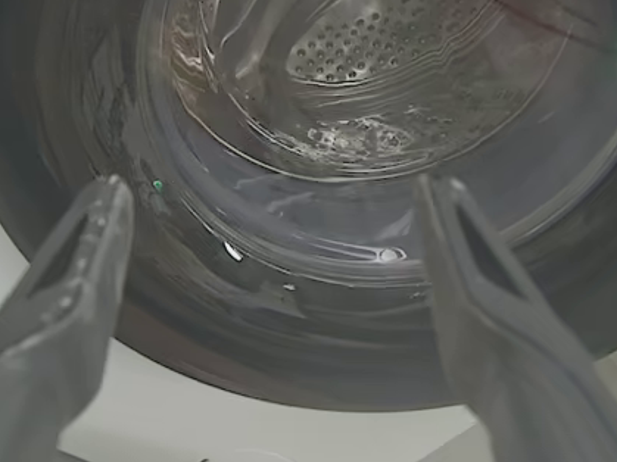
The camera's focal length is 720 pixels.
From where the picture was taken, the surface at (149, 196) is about 18.9 inches away.
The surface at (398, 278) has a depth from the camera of 21.3 inches.
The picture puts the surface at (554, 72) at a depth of 18.8 inches.
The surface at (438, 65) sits 19.6 inches from the camera.
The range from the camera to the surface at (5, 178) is 17.3 inches.
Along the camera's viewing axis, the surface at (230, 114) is 20.1 inches out.
